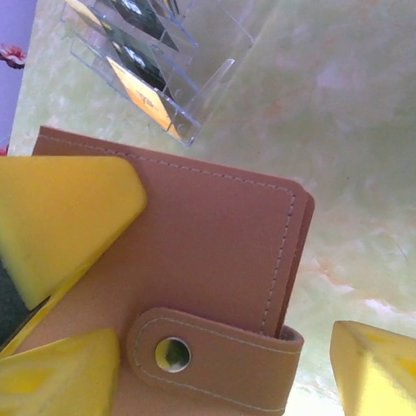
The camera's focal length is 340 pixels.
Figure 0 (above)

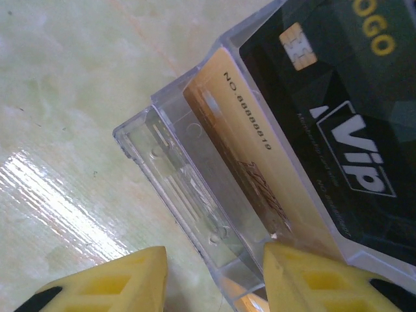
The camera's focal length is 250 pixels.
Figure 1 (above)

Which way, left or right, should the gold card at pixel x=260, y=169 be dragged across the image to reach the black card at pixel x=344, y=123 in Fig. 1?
Right
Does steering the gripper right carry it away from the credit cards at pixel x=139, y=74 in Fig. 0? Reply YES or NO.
YES
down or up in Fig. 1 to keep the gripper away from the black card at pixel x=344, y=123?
Down
